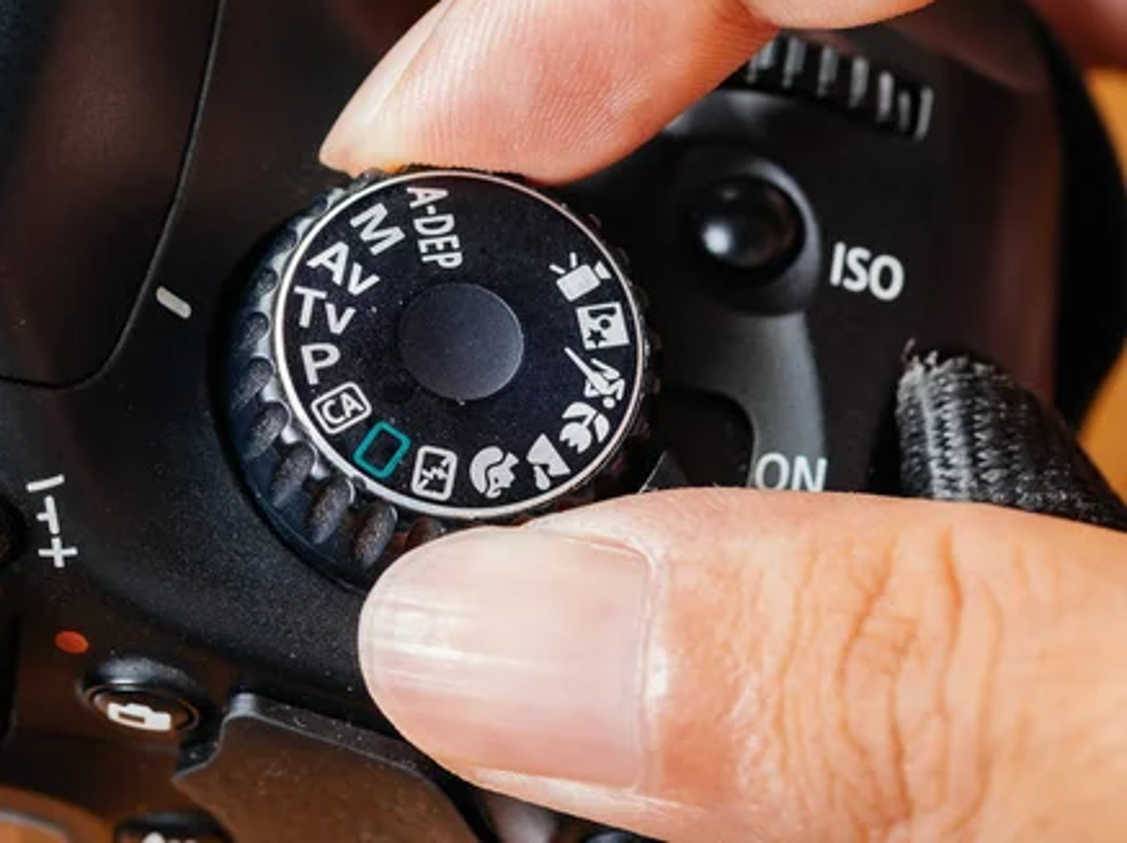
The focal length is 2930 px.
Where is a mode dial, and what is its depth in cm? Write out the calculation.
Pixel: (431, 367)
Opposite edges: (241, 455), (622, 274)
Span in the image = sqrt((622 - 241)^2 + (455 - 274)^2) = 422 px
Real span ≈ 2.1 cm
Distance from the camera = focal length * real span / span in the image = 2930 * 2.1 / 422 = 14.6 cm
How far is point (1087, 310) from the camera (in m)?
0.19
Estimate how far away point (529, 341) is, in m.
0.15
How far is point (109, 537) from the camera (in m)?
0.15
